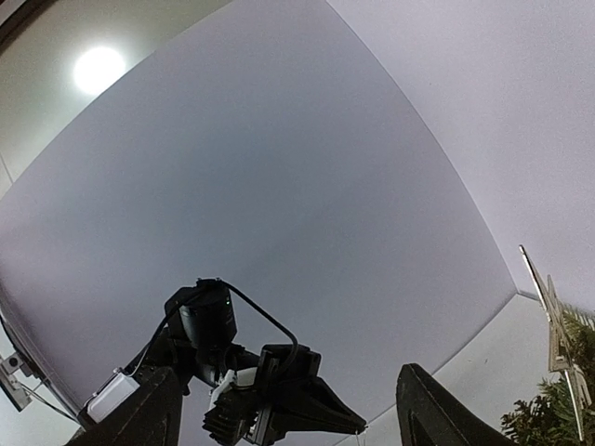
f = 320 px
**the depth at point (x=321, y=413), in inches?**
9.4 inches.

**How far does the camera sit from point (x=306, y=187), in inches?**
24.0 inches.

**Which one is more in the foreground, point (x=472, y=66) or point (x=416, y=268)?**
Point (x=472, y=66).

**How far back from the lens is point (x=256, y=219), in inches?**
23.8 inches.

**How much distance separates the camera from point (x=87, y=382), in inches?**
22.9 inches.

